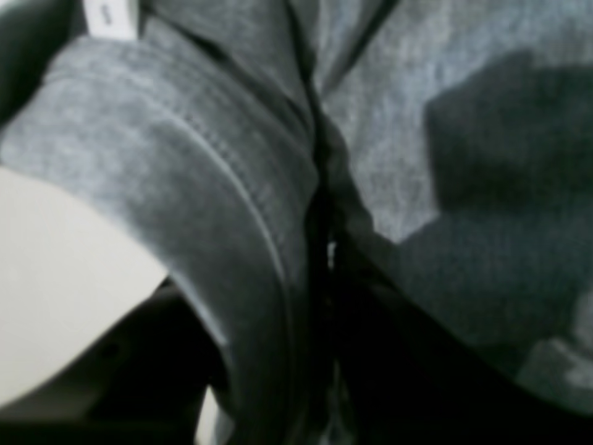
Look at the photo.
<question>How far does pixel x=8, y=275 lie from the point of view of this shot? A rough figure will do.</question>
<answer>173 mm</answer>
<question>What's the z-distance of pixel x=443, y=29 from the camera? A rough figure will do.</question>
<answer>78 mm</answer>
<question>depth from camera for pixel x=465, y=194
A rough figure will do.</question>
<answer>88 mm</answer>
<question>Where along the depth axis is pixel x=101, y=345, counting from the camera? A rough figure will do.</question>
<answer>59 mm</answer>
<question>At what distance from the camera does pixel x=383, y=35 appear? A rough figure will do.</question>
<answer>81 mm</answer>
<question>I'd like the distance from the camera to pixel x=577, y=198. A rough figure will do.</question>
<answer>84 mm</answer>
<question>What distance is pixel x=54, y=356 from the camera at? A rough figure will do.</question>
<answer>190 mm</answer>
